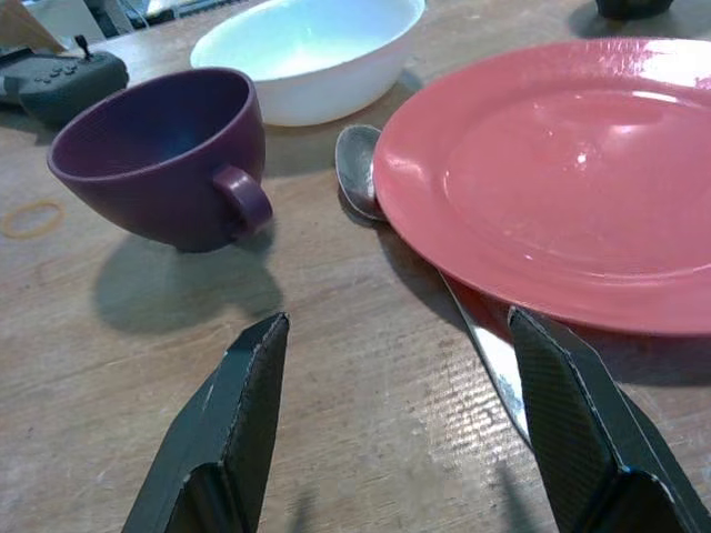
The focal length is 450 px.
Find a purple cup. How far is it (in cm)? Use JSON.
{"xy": [119, 154], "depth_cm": 23.9}
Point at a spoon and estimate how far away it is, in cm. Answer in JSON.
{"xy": [357, 141], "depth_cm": 24.8}
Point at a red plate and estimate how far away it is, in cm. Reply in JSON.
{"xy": [544, 172], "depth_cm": 22.3}
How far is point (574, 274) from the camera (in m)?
0.17
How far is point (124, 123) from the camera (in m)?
0.24
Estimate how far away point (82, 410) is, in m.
0.18
